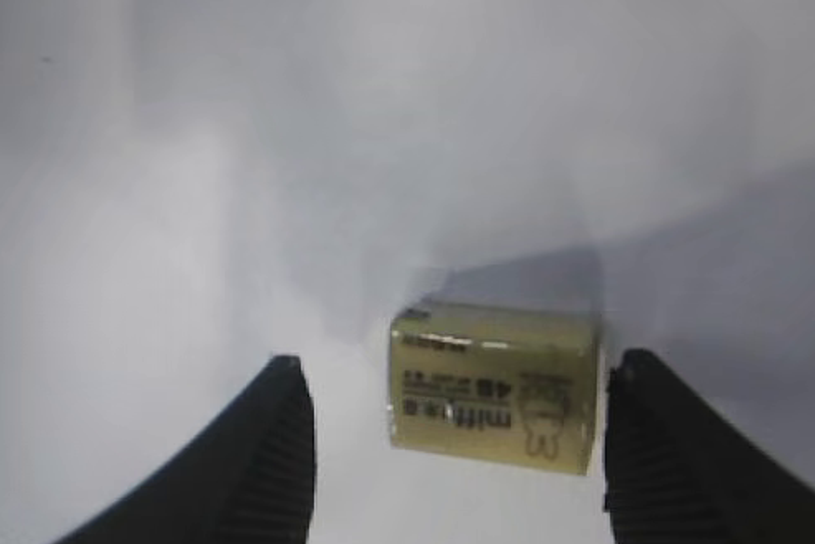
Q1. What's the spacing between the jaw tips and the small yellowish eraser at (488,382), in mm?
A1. 12

